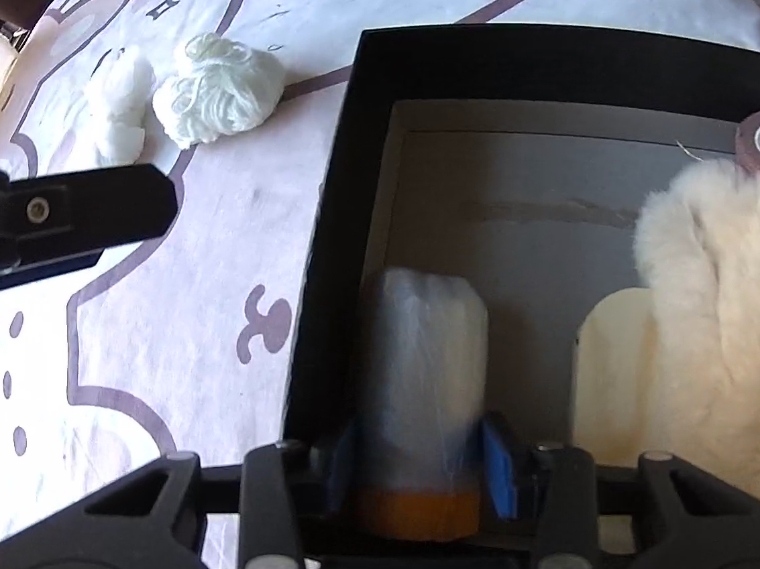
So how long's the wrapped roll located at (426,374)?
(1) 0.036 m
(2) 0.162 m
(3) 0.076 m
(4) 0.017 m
(3) 0.076 m
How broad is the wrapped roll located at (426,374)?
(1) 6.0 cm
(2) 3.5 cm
(2) 3.5 cm
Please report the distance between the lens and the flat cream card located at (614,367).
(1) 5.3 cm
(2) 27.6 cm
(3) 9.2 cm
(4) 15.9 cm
(4) 15.9 cm
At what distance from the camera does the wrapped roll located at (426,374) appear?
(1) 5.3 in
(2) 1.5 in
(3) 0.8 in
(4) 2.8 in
(1) 5.3 in
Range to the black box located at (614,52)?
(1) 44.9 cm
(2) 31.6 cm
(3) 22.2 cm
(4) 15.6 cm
(4) 15.6 cm
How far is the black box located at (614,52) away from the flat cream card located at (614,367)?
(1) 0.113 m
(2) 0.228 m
(1) 0.113 m
